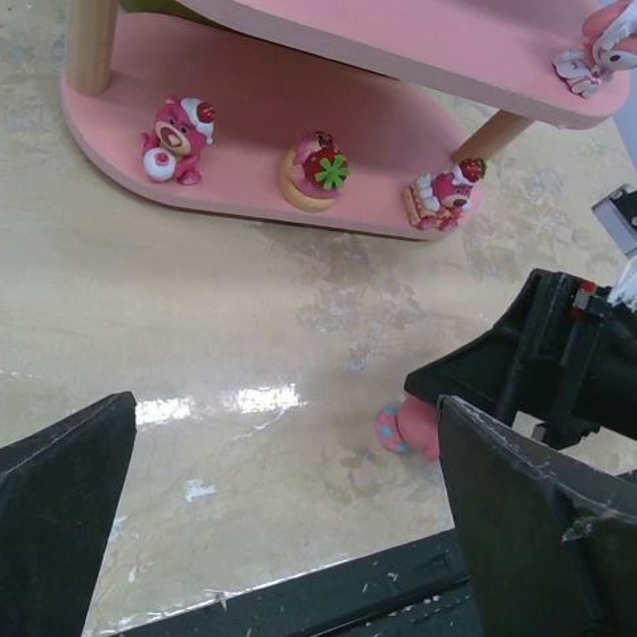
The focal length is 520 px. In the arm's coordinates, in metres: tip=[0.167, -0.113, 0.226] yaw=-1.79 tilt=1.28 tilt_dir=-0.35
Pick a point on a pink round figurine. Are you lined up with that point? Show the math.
Pink round figurine: pixel (185, 122)
Where the gripper would land, going straight down: (158, 483)
Offset right in the image ≈ -0.022 m, ignoring height (the point only appears right of the landing spot because of the viewpoint)
Offset up in the image ≈ 0.216 m
Image right, in the arm's axes = (cos(yaw), sin(yaw)) = (cos(-1.79), sin(-1.79)) = (-0.217, -0.976)
Image up, in the arm's axes = (-sin(yaw), cos(yaw)) = (0.976, -0.217)
Move = offset right · image right + offset up · image up = -0.022 · (-0.217, -0.976) + 0.216 · (0.976, -0.217) = (0.216, -0.025) m
Goal = tip + move = (0.167, -0.113) + (0.216, -0.025) = (0.383, -0.138) m
Length of the move = √(0.216² + (-0.025)²) = 0.217 m
Lined up (within 0.02 m)? 0.217 ≥ 0.02, so no
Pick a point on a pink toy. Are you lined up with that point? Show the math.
Pink toy: pixel (438, 202)
Where the gripper would land, going straight down: (158, 483)
Offset right in the image ≈ 0.199 m
Offset up in the image ≈ 0.236 m
Image right, in the arm's axes = (cos(yaw), sin(yaw)) = (cos(-1.79), sin(-1.79)) = (-0.217, -0.976)
Image up, in the arm's axes = (-sin(yaw), cos(yaw)) = (0.976, -0.217)
Move = offset right · image right + offset up · image up = 0.199 · (-0.217, -0.976) + 0.236 · (0.976, -0.217) = (0.187, -0.245) m
Goal = tip + move = (0.167, -0.113) + (0.187, -0.245) = (0.354, -0.358) m
Length of the move = √(0.187² + (-0.245)²) = 0.308 m
Lined up (within 0.02 m)? 0.308 ≥ 0.02, so no
